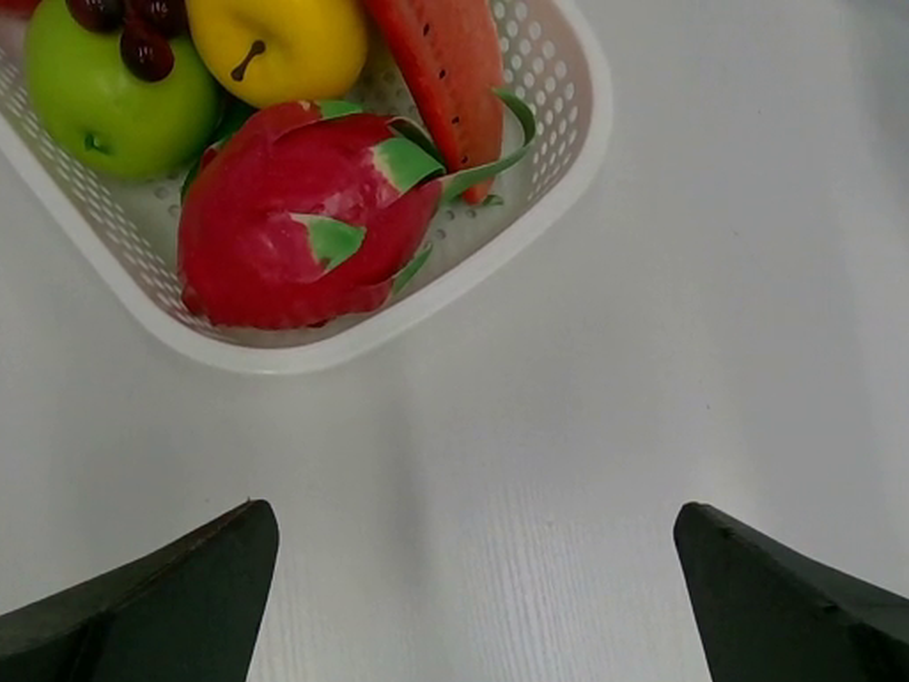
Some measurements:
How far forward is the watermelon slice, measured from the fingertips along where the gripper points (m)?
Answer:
roughly 0.246 meters
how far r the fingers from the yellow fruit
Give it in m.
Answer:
roughly 0.242 meters
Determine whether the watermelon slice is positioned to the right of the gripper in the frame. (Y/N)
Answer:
N
